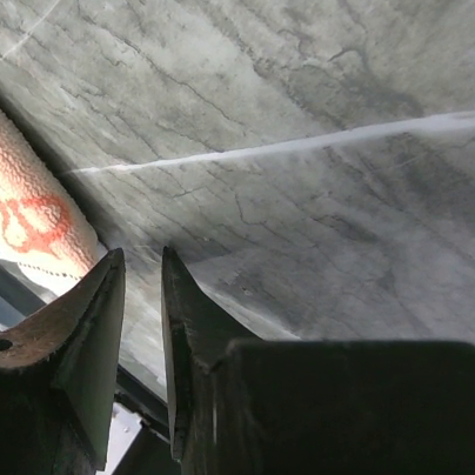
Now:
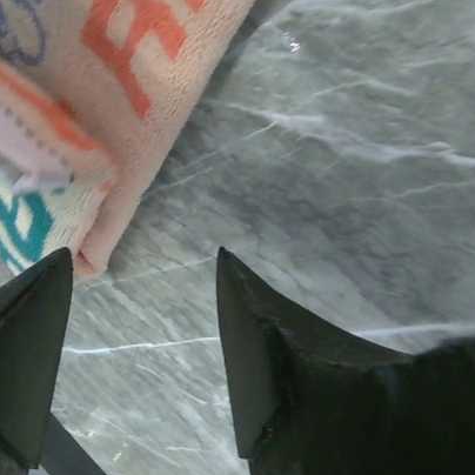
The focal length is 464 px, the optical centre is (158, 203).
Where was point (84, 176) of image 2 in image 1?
moved
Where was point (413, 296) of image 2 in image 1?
[353, 63]
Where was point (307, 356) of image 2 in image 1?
on the gripper
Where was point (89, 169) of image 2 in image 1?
moved
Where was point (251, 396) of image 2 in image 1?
on the gripper
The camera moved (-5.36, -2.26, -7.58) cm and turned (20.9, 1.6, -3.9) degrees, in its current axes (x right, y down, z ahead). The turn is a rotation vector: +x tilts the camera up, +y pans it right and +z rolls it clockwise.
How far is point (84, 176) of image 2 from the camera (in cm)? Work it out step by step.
Same point in image 1: it moved, so can't triangulate
Depth by eye ≈ 14.1 cm
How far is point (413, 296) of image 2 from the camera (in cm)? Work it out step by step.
Same point in image 1: (353, 63)
Lens distortion: small
With the camera's turn undone = (353, 63) rotated by (-20.9, -1.6, 3.9) degrees = (334, 249)
Disparity in x = 334 − 413 = -79 px
Pixels from centre = 334 − 158 = 176 px
Depth = (focal length × move right − pixels from centre × move ahead) / disparity = (464 × (-5.36) − 176 × (-7.58)) / (-79) = (-2487.04 − (-1334.08)) / (-79) = -1152.96 / (-79) = 14.6 cm
